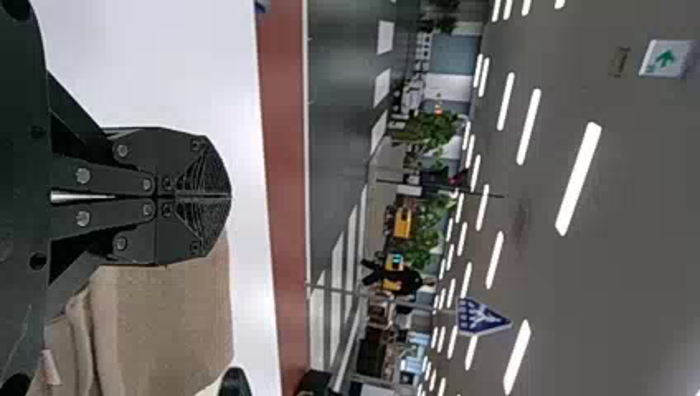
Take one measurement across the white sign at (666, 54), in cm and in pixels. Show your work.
Physical size ≈ 23.3 cm
Edge pixels: (666, 40), (666, 76)
Size in pixels = 76 − 40 = 36 px
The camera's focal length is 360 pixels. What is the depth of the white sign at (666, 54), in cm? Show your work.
Distance from the camera = focal length × physical size / size in pixels = 360 × 23.3 / 36 = 233.0 cm
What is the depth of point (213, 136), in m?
0.416
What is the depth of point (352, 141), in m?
5.179
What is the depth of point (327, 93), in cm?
374.6
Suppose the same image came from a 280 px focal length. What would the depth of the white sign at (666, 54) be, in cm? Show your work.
Distance from the camera = focal length × physical size / size in pixels = 280 × 23.3 / 36 = 181.2 cm
